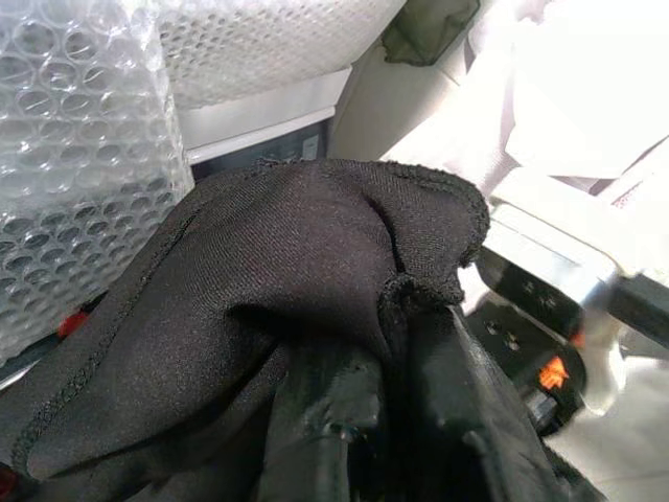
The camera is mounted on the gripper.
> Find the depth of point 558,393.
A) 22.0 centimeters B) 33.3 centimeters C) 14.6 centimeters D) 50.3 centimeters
C
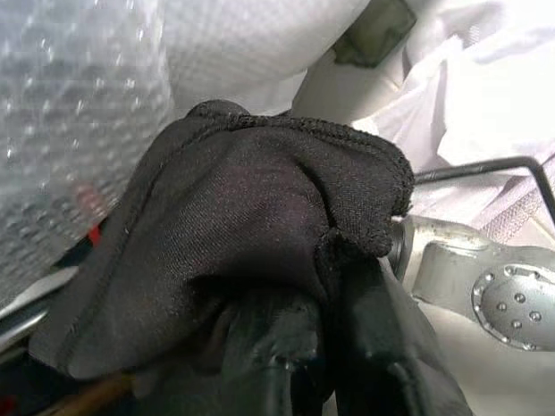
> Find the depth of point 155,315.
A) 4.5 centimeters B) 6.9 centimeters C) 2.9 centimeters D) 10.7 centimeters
B
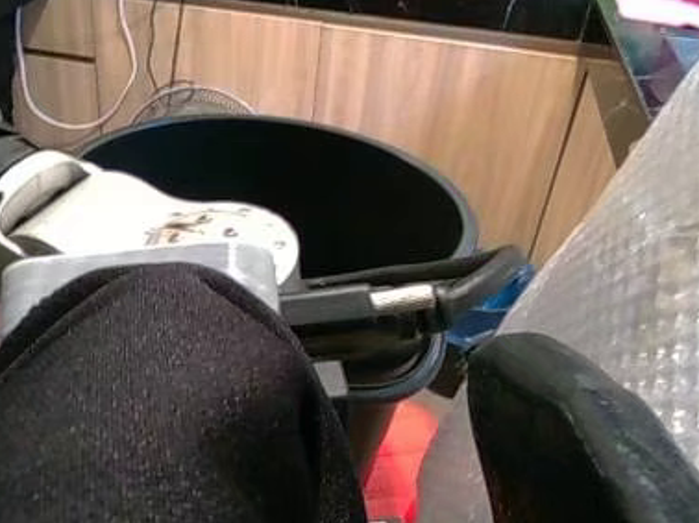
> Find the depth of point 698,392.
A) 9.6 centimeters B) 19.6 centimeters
B
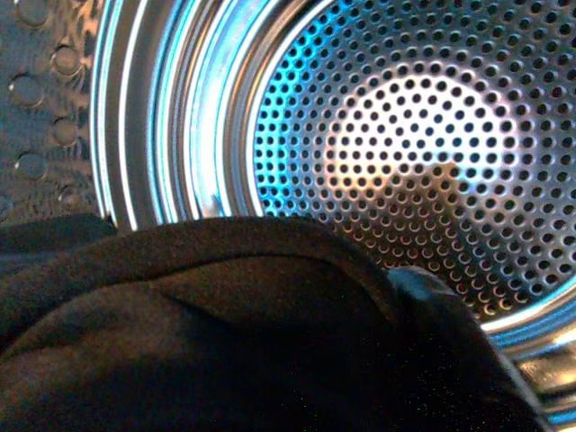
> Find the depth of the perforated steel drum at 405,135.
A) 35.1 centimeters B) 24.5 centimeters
A
